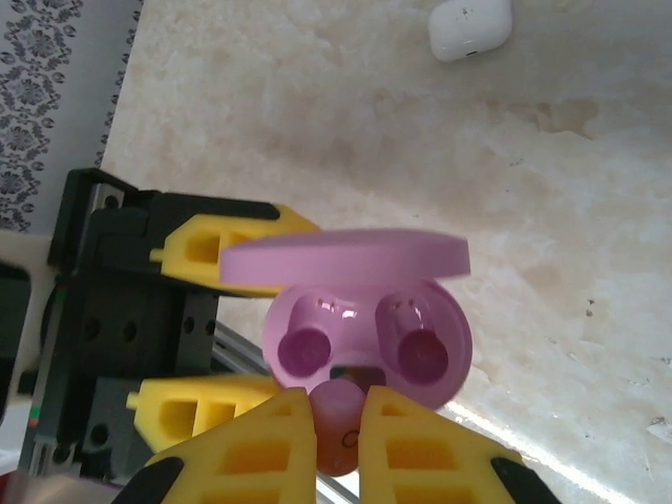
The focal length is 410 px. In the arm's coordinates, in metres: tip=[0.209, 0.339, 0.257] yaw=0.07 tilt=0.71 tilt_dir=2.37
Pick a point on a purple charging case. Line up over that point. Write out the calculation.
Purple charging case: at (368, 336)
Where the gripper would land: (372, 393)
Gap right in the picture: about -0.002 m
Gap up in the picture: about 0.014 m
Picture right, in the arm's axes = (cos(yaw), sin(yaw)) = (cos(0.07), sin(0.07)) = (0.998, 0.070)
Picture up, in the arm's axes = (-sin(yaw), cos(yaw)) = (-0.070, 0.998)
Move = gap right * picture right + gap up * picture up = -0.002 * (0.998, 0.070) + 0.014 * (-0.070, 0.998) = (-0.003, 0.014) m
Target = tip + move = (0.209, 0.339) + (-0.003, 0.014) = (0.206, 0.353) m
Length of the move = sqrt((-0.003)^2 + 0.014^2) = 0.014 m
Lined up before the move (within 0.02 m)? 0.014 < 0.02, so yes
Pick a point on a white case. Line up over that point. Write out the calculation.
White case: at (468, 26)
Where the gripper would land: (372, 393)
Gap right in the picture: about -0.012 m (measured parallel to the ground, though from here the point appears right of the landing spot)
Gap up in the picture: about 0.215 m
Picture right, in the arm's axes = (cos(yaw), sin(yaw)) = (cos(0.07), sin(0.07)) = (0.998, 0.070)
Picture up, in the arm's axes = (-sin(yaw), cos(yaw)) = (-0.070, 0.998)
Move = gap right * picture right + gap up * picture up = -0.012 * (0.998, 0.070) + 0.215 * (-0.070, 0.998) = (-0.027, 0.214) m
Target = tip + move = (0.209, 0.339) + (-0.027, 0.214) = (0.182, 0.553) m
Length of the move = sqrt((-0.027)^2 + 0.214^2) = 0.216 m
Lined up before the move (within 0.02 m)? 0.216 >= 0.02, so no
